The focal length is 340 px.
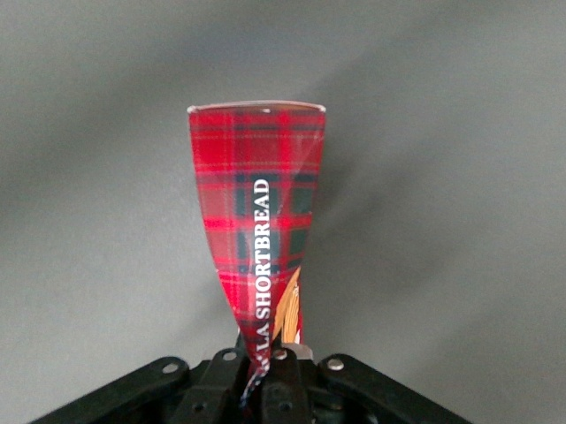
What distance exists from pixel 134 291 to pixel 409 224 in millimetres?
195

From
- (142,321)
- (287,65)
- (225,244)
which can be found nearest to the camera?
(225,244)

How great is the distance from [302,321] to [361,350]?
0.049 metres

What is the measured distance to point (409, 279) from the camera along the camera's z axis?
242 mm

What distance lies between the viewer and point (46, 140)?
0.719ft

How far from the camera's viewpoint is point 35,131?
21.8cm

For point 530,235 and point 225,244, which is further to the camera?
point 530,235

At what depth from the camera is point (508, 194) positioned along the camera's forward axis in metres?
0.236

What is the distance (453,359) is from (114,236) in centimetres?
25.8

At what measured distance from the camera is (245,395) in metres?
0.109

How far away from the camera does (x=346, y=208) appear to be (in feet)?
0.765

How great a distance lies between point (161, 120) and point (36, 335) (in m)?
0.174

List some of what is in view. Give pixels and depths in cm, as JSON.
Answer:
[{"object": "shortbread box", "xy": [261, 221], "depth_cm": 10.5}]

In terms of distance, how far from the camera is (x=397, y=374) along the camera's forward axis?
25.3cm

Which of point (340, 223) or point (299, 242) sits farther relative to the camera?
point (340, 223)

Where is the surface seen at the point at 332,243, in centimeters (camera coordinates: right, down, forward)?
(3.3, 1.8, 23.7)

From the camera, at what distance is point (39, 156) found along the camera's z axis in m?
0.221

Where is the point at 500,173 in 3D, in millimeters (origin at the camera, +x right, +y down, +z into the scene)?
(147, -30, 233)
